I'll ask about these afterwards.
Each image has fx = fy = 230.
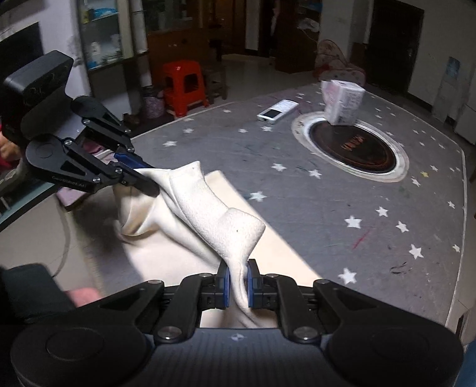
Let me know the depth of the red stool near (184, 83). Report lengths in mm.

1922 mm

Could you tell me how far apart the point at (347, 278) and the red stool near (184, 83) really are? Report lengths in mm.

2104 mm

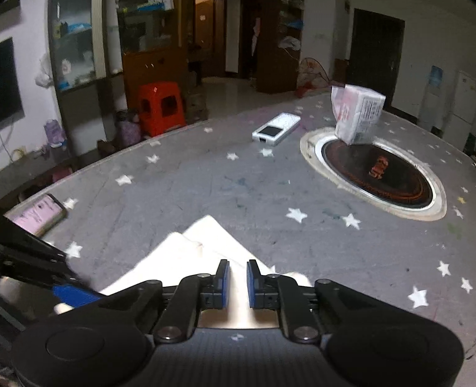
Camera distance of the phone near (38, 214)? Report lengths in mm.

218 mm

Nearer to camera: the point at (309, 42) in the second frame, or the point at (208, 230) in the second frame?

the point at (208, 230) in the second frame

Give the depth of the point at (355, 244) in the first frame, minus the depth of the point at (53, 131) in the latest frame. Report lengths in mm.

-907 mm

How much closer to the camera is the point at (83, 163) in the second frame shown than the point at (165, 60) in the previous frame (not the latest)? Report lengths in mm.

394 mm

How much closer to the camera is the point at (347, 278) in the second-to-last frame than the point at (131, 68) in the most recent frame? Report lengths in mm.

1377 mm

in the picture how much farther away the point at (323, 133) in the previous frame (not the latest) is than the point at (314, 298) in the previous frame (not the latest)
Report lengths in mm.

452 mm

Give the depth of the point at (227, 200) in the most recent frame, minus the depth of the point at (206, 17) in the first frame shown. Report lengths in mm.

-1690 mm

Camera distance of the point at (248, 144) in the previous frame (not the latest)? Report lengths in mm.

470 mm

